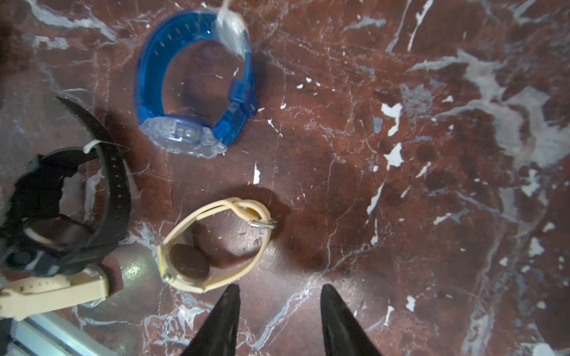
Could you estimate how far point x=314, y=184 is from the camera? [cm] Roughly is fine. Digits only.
13
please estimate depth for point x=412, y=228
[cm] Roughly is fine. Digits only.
12
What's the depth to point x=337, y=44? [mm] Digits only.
116
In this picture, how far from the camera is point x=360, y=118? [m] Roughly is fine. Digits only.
0.12
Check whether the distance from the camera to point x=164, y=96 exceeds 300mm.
No
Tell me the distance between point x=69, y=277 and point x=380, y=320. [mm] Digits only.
230
